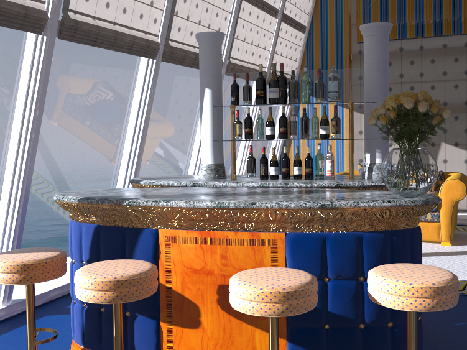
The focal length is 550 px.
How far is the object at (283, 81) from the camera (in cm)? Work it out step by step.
Endpoints: (283, 63), (283, 104)
True size ~ 30.5 cm
Size in pixels = 104 - 63 = 41 px
Depth = focal length * true size / size in pixels = 550 * 30.5 / 41 = 409.1 cm
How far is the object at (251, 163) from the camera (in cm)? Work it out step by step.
Endpoints: (251, 144), (251, 177)
True size ~ 24.7 cm
Size in pixels = 177 - 144 = 33 px
Depth = focal length * true size / size in pixels = 550 * 24.7 / 33 = 411.7 cm
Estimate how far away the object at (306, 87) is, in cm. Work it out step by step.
Endpoints: (306, 66), (306, 103)
True size ~ 27.1 cm
Size in pixels = 103 - 66 = 37 px
Depth = focal length * true size / size in pixels = 550 * 27.1 / 37 = 402.8 cm
